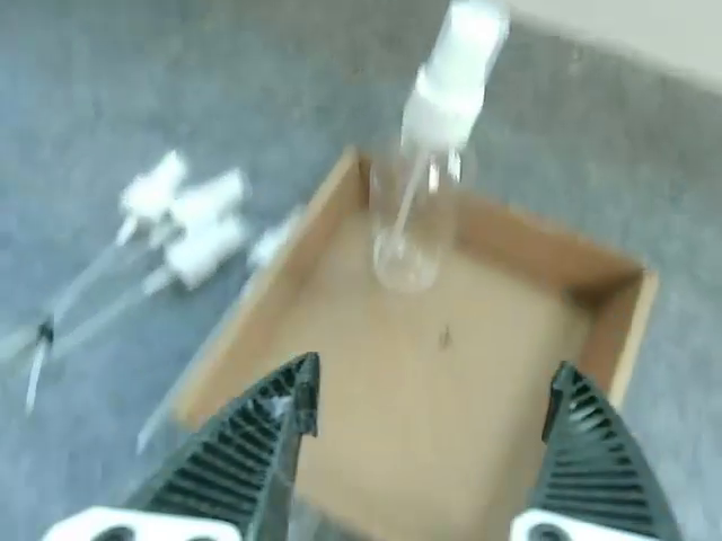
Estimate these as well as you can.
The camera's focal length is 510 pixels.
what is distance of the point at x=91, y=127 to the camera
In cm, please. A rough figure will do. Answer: Approximately 30 centimetres.
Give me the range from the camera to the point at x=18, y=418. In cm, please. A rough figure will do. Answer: 23 centimetres, roughly.
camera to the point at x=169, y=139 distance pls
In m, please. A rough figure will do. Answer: I'd estimate 0.30 metres.
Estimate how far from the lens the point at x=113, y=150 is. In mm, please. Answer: 296 millimetres or so.
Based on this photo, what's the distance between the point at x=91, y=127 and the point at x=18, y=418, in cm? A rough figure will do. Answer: Around 17 centimetres.
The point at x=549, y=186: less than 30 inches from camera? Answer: yes
